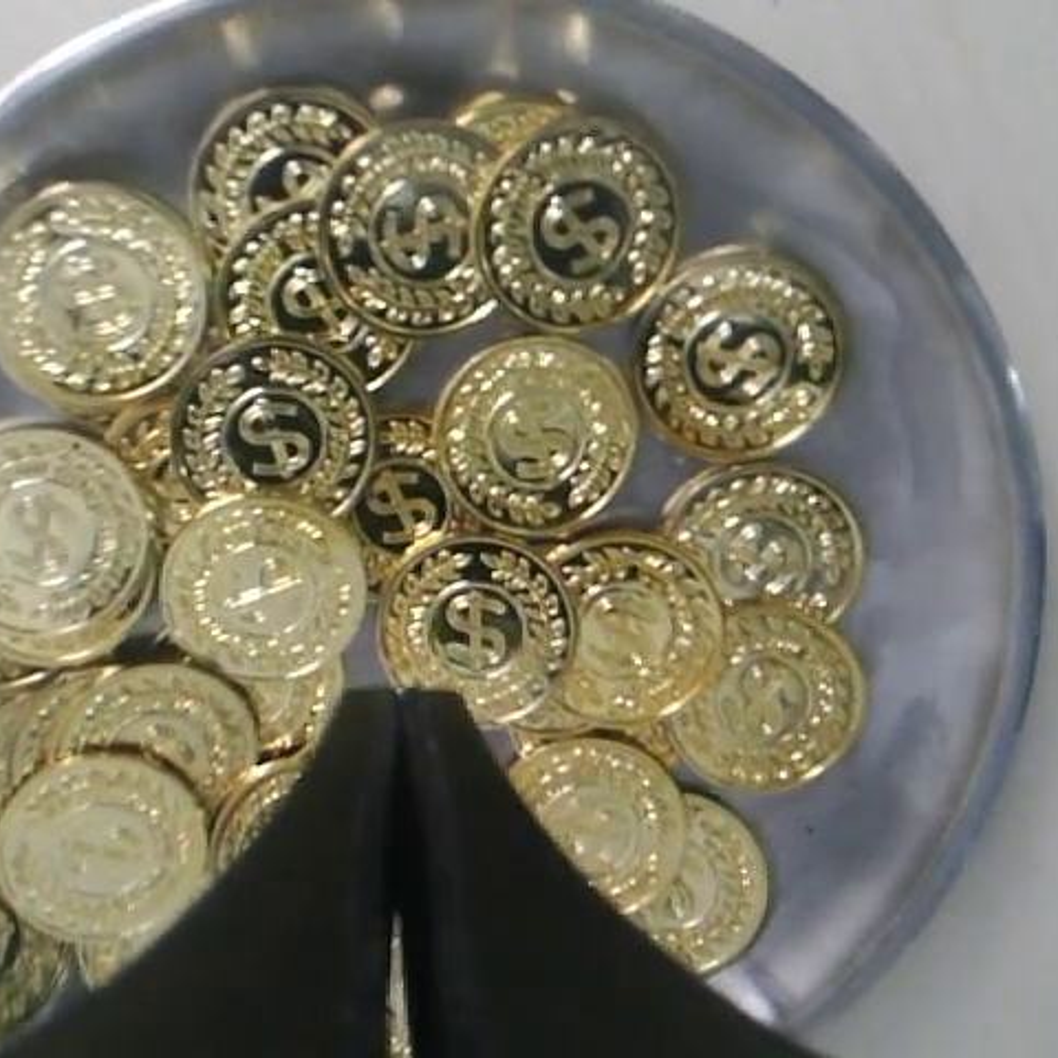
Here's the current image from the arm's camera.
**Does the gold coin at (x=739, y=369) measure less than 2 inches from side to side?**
Yep

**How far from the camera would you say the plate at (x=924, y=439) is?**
Roughly 0.181 meters

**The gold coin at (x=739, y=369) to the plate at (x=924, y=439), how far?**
Roughly 0.033 meters

